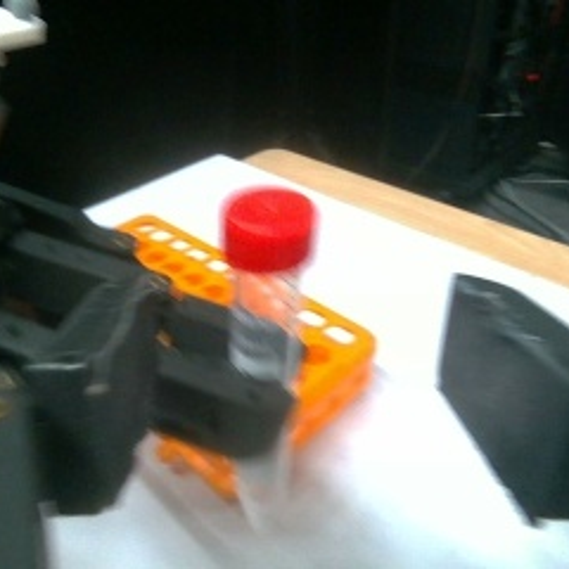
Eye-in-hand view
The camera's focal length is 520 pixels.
Operator: The orange perforated rack at (176, 254) should sit in the middle of the final image. Trimming is not allowed, only adding canvas: which side, right or left?
Robot: left
Operator: After a pan to centre the orange perforated rack at (176, 254) that stops halfway, on which side of centre does the orange perforated rack at (176, 254) remain, right or left?
Robot: left
